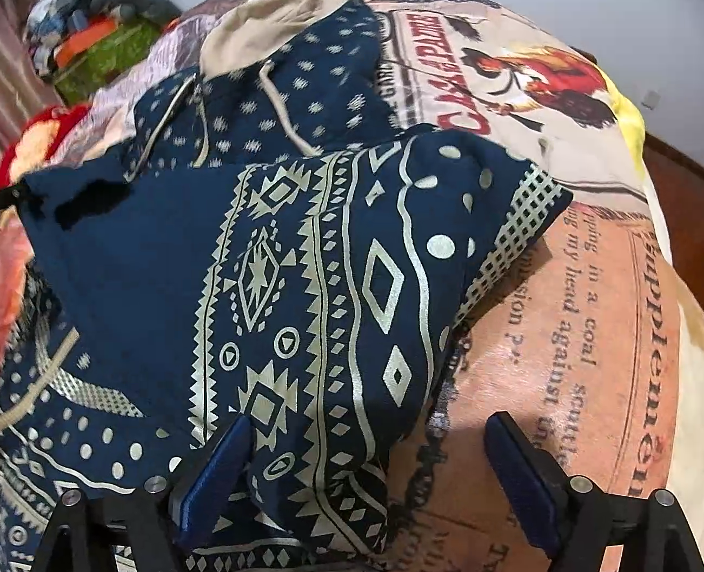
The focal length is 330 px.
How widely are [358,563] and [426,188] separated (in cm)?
12.7

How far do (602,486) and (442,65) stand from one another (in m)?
0.317

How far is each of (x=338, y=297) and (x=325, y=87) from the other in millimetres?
174

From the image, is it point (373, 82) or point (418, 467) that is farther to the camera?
point (373, 82)

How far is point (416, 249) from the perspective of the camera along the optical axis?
10.0cm

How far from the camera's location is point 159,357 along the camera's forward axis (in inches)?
5.55

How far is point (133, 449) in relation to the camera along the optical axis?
114 millimetres

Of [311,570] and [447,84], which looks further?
[447,84]

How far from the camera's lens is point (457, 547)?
0.083 m

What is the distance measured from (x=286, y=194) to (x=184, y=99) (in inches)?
8.19

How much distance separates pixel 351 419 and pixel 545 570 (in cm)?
9.3

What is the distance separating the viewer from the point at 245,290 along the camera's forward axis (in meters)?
0.132

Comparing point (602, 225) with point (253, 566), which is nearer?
point (253, 566)

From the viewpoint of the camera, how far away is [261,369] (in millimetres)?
113

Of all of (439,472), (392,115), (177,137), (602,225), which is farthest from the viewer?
(177,137)

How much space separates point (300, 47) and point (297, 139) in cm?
9.9

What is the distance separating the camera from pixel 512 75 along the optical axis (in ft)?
0.791

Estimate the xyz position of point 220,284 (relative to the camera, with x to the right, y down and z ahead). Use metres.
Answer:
(-0.059, -0.002, 0.143)

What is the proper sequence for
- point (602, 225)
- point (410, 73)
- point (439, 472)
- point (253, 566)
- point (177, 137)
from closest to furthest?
point (253, 566) < point (439, 472) < point (602, 225) < point (410, 73) < point (177, 137)

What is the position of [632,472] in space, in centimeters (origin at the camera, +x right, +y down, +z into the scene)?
(10.9, 6.8, 7.8)

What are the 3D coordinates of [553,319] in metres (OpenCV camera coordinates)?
(0.081, 0.012, 0.116)

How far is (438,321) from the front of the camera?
95mm

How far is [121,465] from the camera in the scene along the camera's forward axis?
10.8 centimetres
